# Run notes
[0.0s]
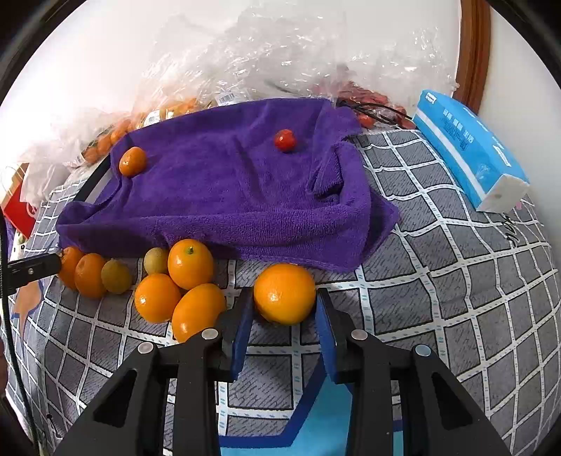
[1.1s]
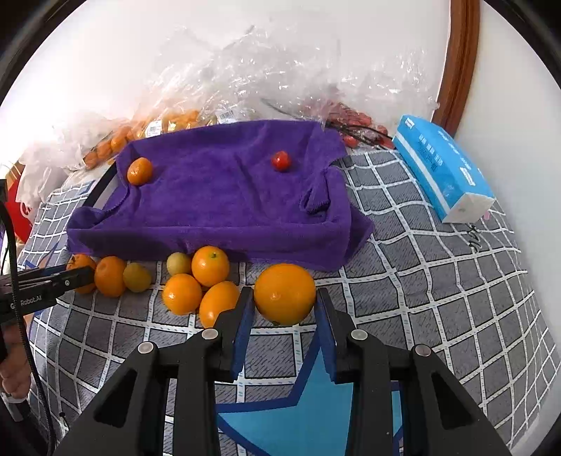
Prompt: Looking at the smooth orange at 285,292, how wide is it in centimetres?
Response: 3.2 cm

